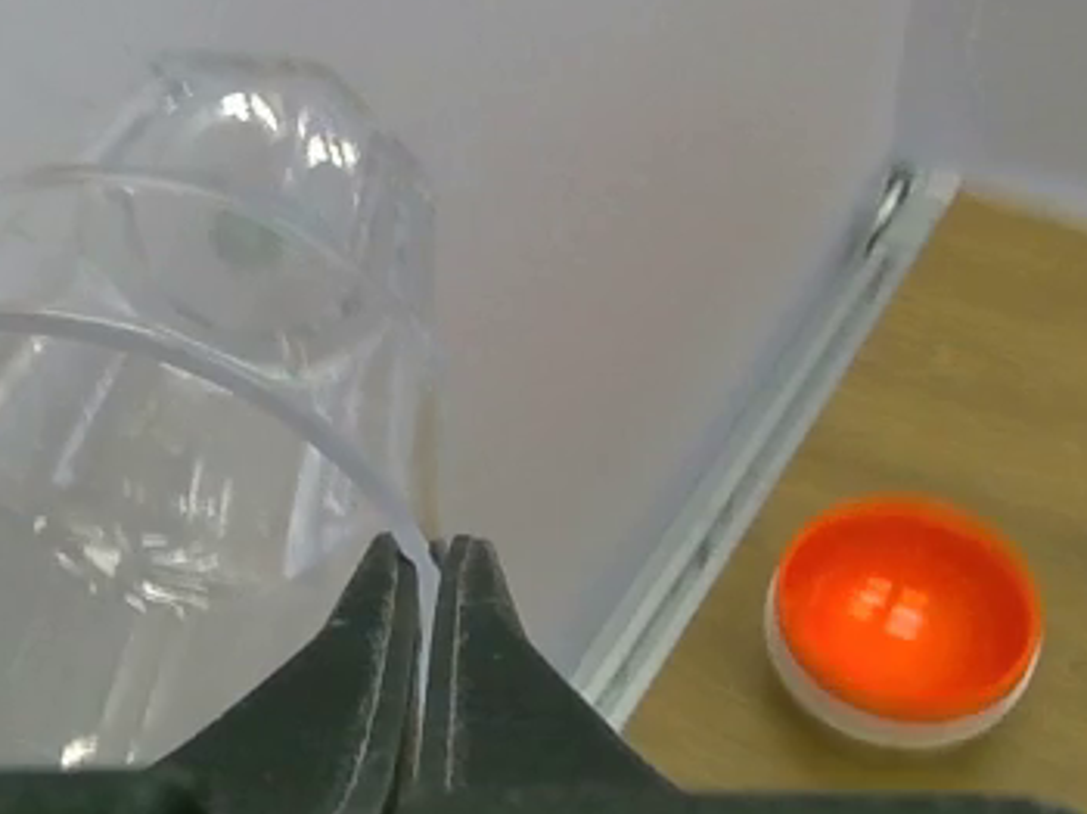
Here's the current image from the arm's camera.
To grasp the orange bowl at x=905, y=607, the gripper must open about 4.6 inches.
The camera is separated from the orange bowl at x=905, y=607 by 21.9 inches.
